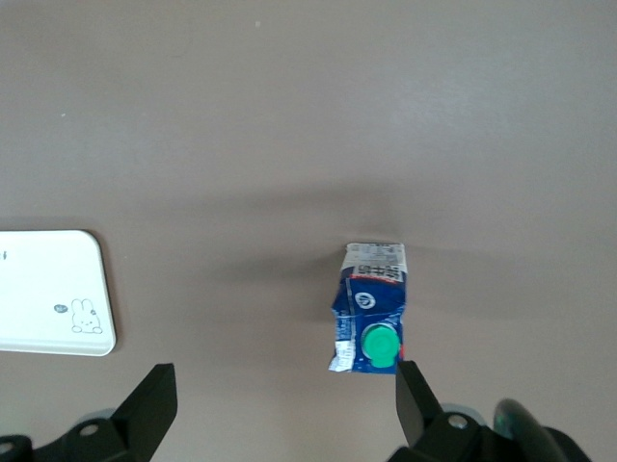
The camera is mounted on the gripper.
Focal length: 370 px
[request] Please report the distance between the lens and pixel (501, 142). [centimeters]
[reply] 45 cm.
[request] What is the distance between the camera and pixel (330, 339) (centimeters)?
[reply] 56 cm.
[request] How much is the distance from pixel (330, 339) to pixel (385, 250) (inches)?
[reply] 7 in.
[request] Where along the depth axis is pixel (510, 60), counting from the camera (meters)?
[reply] 0.43 m.
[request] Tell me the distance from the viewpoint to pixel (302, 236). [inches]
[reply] 21 in.
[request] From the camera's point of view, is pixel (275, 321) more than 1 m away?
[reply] No.
